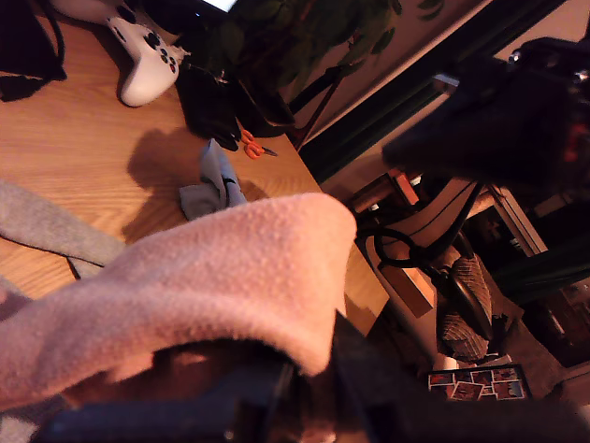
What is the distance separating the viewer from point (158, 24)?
1.820ft

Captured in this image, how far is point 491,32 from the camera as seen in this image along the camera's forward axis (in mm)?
1559

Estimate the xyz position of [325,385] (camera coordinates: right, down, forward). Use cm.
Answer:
(0.7, 3.9, 9.9)

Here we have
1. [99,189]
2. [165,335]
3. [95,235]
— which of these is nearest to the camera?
[165,335]

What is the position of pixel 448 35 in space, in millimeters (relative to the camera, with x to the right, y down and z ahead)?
(611, -742, 1695)

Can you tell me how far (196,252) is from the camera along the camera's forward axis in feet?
0.350

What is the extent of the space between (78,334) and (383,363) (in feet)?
0.227

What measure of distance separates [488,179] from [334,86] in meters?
1.459

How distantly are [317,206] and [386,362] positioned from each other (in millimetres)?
42

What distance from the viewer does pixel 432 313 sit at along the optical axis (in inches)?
54.06

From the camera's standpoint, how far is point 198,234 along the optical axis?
113 mm

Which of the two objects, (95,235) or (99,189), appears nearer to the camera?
(95,235)

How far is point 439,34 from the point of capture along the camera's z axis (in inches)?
68.88

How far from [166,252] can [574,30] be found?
1827 millimetres

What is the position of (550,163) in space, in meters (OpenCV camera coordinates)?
(0.124, -0.028, 0.205)

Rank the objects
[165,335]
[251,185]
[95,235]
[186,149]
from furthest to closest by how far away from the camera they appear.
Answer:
[251,185]
[186,149]
[95,235]
[165,335]

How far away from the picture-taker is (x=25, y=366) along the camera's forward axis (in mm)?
99

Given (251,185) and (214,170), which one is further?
(251,185)

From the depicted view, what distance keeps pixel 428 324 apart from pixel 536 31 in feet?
3.620

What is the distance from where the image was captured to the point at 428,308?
4.397ft

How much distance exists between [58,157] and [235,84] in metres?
0.345

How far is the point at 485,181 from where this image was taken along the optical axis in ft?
0.732

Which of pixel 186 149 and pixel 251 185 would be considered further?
pixel 251 185
